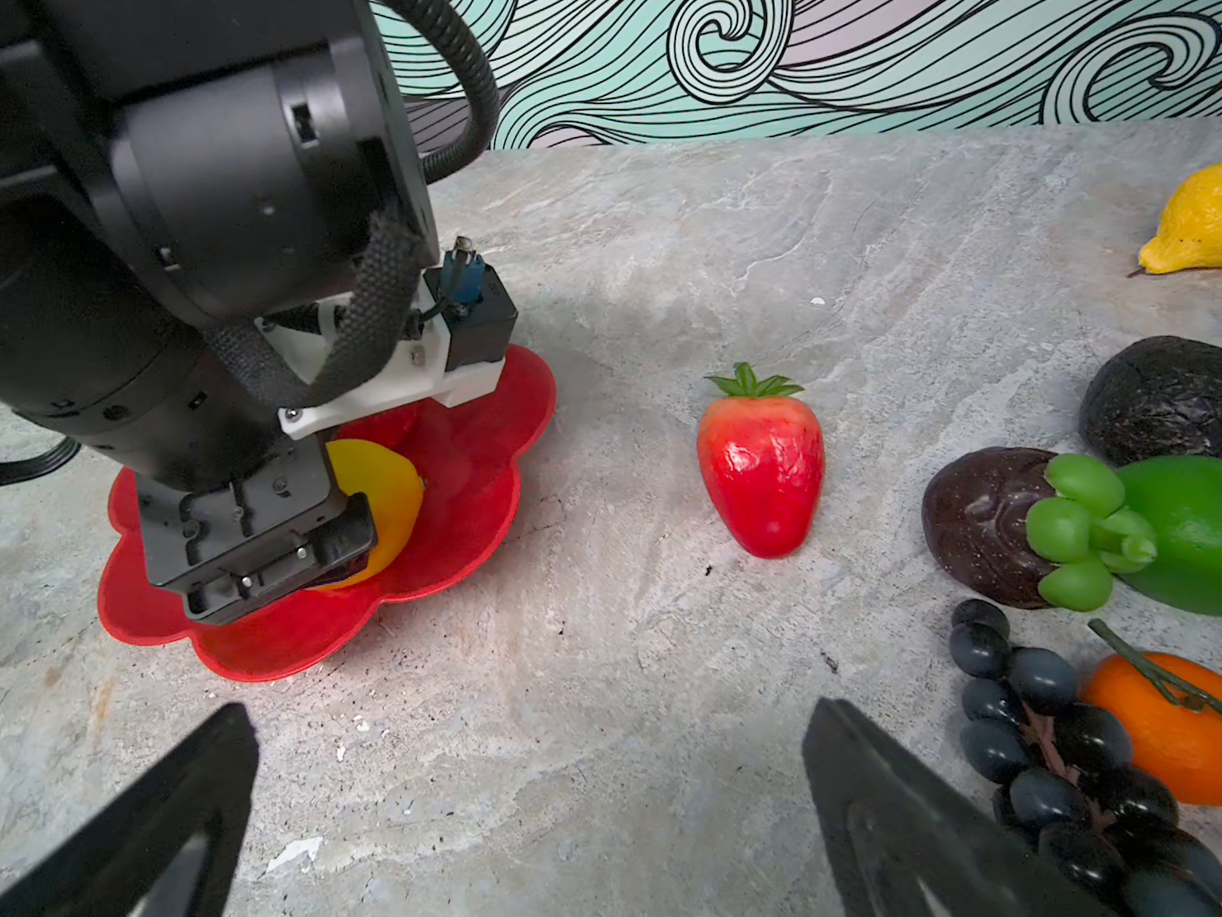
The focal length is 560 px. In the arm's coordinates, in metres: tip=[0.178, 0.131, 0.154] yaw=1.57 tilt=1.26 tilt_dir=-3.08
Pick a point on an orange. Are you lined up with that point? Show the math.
Orange: at (1172, 743)
Spot straight below the gripper: (599, 882)
Gap right in the image ≈ 0.183 m
Gap up in the image ≈ 0.022 m
Image right, in the arm's axes = (cos(yaw), sin(yaw)) = (cos(1.57), sin(1.57)) = (0.001, 1.000)
Image up, in the arm's axes = (-sin(yaw), cos(yaw)) = (-1.000, 0.001)
Move = gap right × image right + gap up × image up = 0.183 × (0.001, 1.000) + 0.022 × (-1.000, 0.001) = (-0.022, 0.183) m
Goal = tip + move = (0.178, 0.131) + (-0.022, 0.183) = (0.156, 0.314) m
Length of the move = √((-0.022)² + 0.183²) = 0.184 m
Lined up (within 0.02 m)? 0.184 ≥ 0.02, so no
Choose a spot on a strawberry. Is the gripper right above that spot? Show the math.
Strawberry: at (762, 474)
Spot straight below the gripper: (599, 882)
Gap right in the image ≈ 0.091 m
Gap up in the image ≈ 0.132 m
Image right, in the arm's axes = (cos(yaw), sin(yaw)) = (cos(1.57), sin(1.57)) = (0.001, 1.000)
Image up, in the arm's axes = (-sin(yaw), cos(yaw)) = (-1.000, 0.001)
Move = gap right × image right + gap up × image up = 0.091 × (0.001, 1.000) + 0.132 × (-1.000, 0.001) = (-0.132, 0.091) m
Goal = tip + move = (0.178, 0.131) + (-0.132, 0.091) = (0.046, 0.222) m
Length of the move = √((-0.132)² + 0.091²) = 0.160 m
Lined up (within 0.02 m)? 0.160 ≥ 0.02, so no
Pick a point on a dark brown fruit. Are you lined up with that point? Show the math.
Dark brown fruit: at (979, 525)
Spot straight below the gripper: (599, 882)
Gap right in the image ≈ 0.159 m
Gap up in the image ≈ 0.091 m
Image right, in the arm's axes = (cos(yaw), sin(yaw)) = (cos(1.57), sin(1.57)) = (0.001, 1.000)
Image up, in the arm's axes = (-sin(yaw), cos(yaw)) = (-1.000, 0.001)
Move = gap right × image right + gap up × image up = 0.159 × (0.001, 1.000) + 0.091 × (-1.000, 0.001) = (-0.091, 0.159) m
Goal = tip + move = (0.178, 0.131) + (-0.091, 0.159) = (0.087, 0.290) m
Length of the move = √((-0.091)² + 0.159²) = 0.183 m
Lined up (within 0.02 m)? 0.183 ≥ 0.02, so no
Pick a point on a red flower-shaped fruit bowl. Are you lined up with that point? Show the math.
Red flower-shaped fruit bowl: at (468, 474)
Spot straight below the gripper: (599, 882)
Gap right in the image ≈ -0.059 m
Gap up in the image ≈ 0.183 m
Image right, in the arm's axes = (cos(yaw), sin(yaw)) = (cos(1.57), sin(1.57)) = (0.001, 1.000)
Image up, in the arm's axes = (-sin(yaw), cos(yaw)) = (-1.000, 0.001)
Move = gap right × image right + gap up × image up = -0.059 × (0.001, 1.000) + 0.183 × (-1.000, 0.001) = (-0.183, -0.059) m
Goal = tip + move = (0.178, 0.131) + (-0.183, -0.059) = (-0.005, 0.072) m
Length of the move = √((-0.183)² + (-0.059)²) = 0.192 m
Lined up (within 0.02 m)? 0.192 ≥ 0.02, so no
